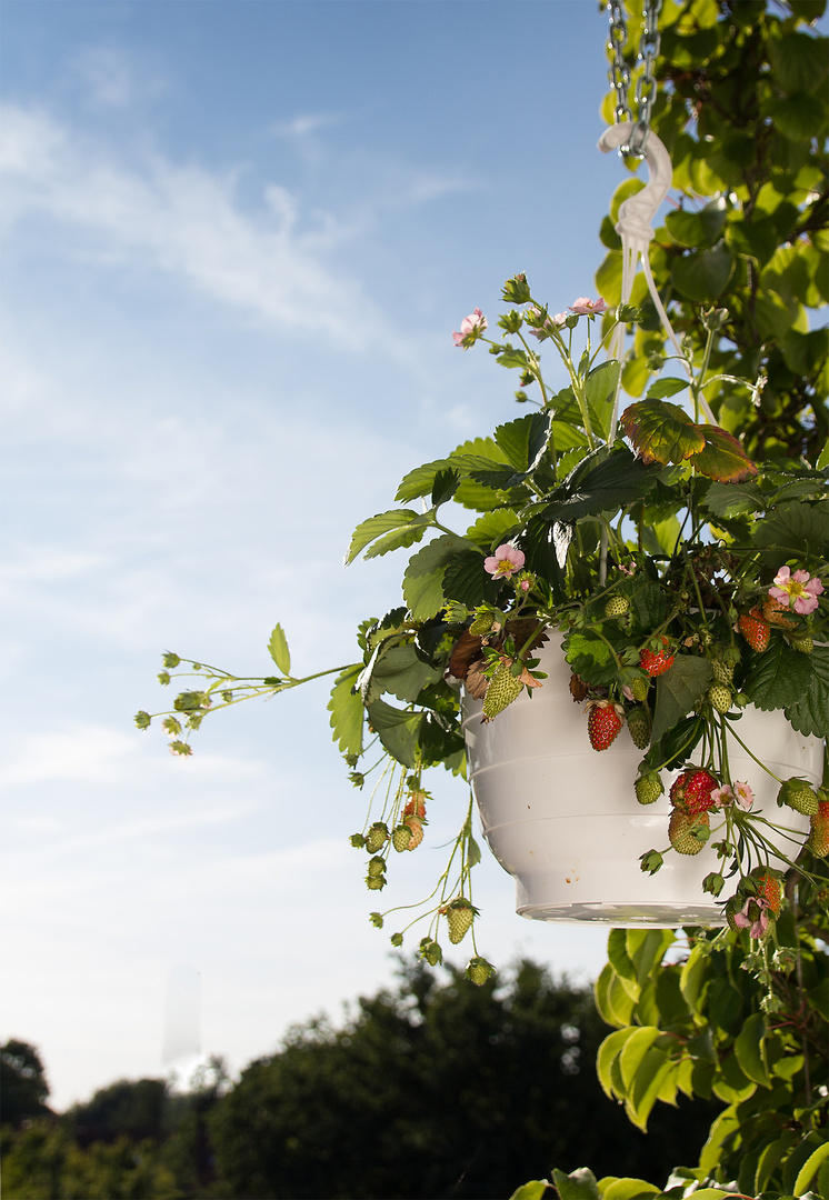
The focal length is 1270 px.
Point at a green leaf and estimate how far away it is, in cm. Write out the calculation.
Position in the image: (452, 462)
Edge pixels: (395, 496), (495, 445)
Apparent size = √((495 − 395)² + (496 − 445)²) = 112 px
Actual size ≈ 7.0 cm
Depth = focal length × actual size / apparent size = 1270 × 7.0 / 112 = 79.4 cm
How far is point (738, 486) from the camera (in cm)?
74.0
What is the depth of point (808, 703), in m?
0.727
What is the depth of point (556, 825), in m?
0.740
